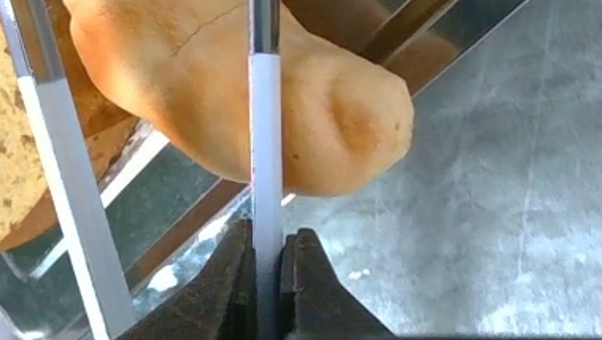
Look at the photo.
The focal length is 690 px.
Prompt: Depth reading at the spatula at (261, 96)?
Options: 8.0 centimeters | 12.6 centimeters | 5.1 centimeters
Response: 12.6 centimeters

Prompt: Pixel (472, 107) is how far from the camera?
Options: 16.7 centimeters | 25.3 centimeters | 11.0 centimeters
Response: 16.7 centimeters

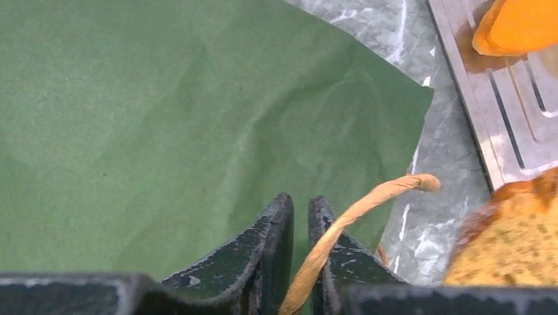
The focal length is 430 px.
Prompt: Depth reading at the tray at (546, 123)?
Options: 18.5 centimeters | 8.9 centimeters | 38.2 centimeters | 78.8 centimeters
Response: 38.2 centimeters

Prompt: Pixel (419, 216) is how far from the camera?
Options: 34.7 centimeters | 20.1 centimeters
Response: 34.7 centimeters

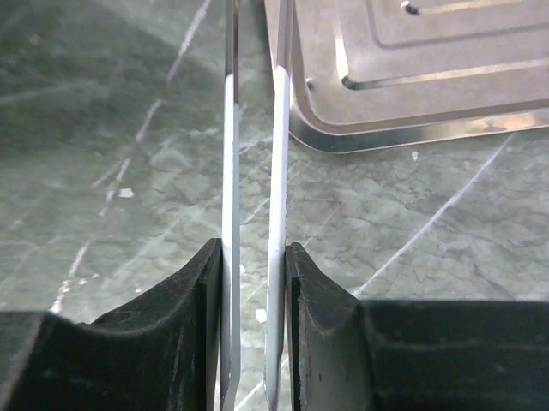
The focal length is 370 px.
Prompt: Depth reading at pixel (523, 64)?
Options: 22.4 centimeters | 32.7 centimeters
Response: 22.4 centimeters

Prompt: Pixel (233, 130) is how far from the camera?
Options: 15.9 centimeters | 9.1 centimeters | 27.9 centimeters
Response: 15.9 centimeters

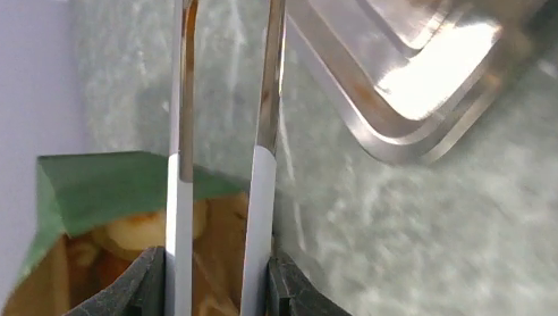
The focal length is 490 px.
Prompt: Depth reading at the bag at (92, 185)?
Options: 18.0 centimeters | 76.9 centimeters | 37.2 centimeters
Response: 37.2 centimeters

Prompt: Pixel (414, 88) is how far from the camera?
Options: 23.1 centimeters | 16.3 centimeters
Response: 23.1 centimeters

